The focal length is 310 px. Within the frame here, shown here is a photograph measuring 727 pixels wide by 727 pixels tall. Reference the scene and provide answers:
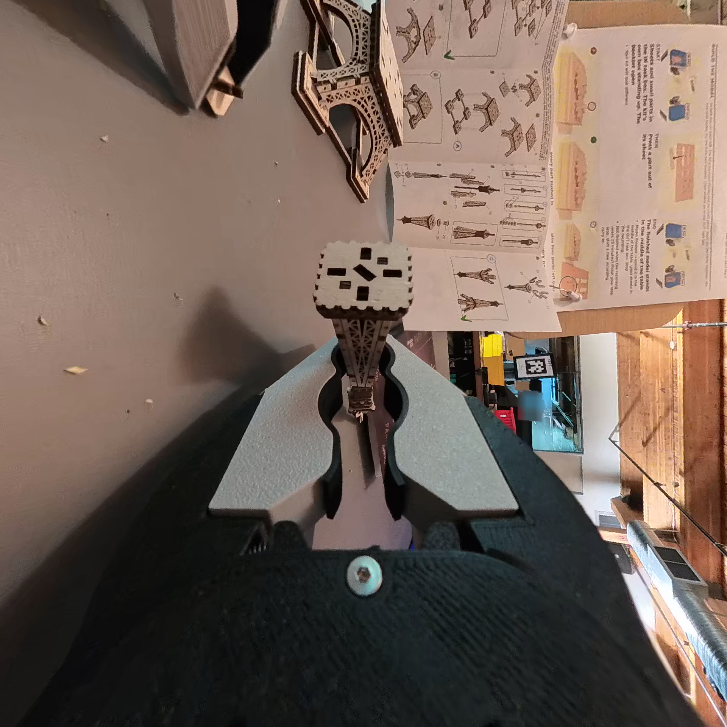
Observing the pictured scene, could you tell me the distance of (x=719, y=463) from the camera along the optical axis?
13.585ft

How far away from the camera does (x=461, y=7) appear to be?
268 mm

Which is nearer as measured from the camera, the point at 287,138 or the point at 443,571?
the point at 443,571

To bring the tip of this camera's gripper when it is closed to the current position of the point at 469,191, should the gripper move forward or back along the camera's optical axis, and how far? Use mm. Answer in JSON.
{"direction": "forward", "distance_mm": 137}

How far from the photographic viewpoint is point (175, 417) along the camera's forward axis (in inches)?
3.48

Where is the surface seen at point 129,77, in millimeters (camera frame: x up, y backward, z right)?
(76, -81, -62)

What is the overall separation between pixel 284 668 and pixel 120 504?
6.0cm

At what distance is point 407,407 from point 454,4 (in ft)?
1.242

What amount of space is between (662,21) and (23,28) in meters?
0.543

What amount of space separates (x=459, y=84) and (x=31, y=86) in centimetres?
34.4

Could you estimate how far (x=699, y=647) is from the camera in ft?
10.671

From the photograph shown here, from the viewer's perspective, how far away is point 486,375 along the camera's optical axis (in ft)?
5.092

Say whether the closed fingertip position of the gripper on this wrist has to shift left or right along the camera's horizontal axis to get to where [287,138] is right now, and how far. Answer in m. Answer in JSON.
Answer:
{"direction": "left", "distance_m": 0.036}

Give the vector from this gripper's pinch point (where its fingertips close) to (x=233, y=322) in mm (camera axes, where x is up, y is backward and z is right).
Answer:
(0, 43, -47)

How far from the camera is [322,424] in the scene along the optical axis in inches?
3.30

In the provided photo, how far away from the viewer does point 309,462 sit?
0.239ft

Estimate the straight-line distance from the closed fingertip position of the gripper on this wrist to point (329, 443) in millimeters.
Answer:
83

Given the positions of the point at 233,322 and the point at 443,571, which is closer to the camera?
the point at 443,571

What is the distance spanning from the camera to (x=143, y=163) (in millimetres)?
83

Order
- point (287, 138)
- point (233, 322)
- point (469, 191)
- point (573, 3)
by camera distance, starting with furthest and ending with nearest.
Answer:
point (573, 3) → point (469, 191) → point (287, 138) → point (233, 322)

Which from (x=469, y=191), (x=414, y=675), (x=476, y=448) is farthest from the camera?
(x=469, y=191)

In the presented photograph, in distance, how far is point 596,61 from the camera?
318 mm

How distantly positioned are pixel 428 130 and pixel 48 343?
335 millimetres

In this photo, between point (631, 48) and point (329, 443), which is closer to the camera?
point (329, 443)

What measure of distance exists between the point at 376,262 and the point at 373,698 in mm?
90

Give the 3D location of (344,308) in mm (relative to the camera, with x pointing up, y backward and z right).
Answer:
(15, -83, -5)

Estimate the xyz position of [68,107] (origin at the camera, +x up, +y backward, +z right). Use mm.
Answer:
(58, -69, -67)
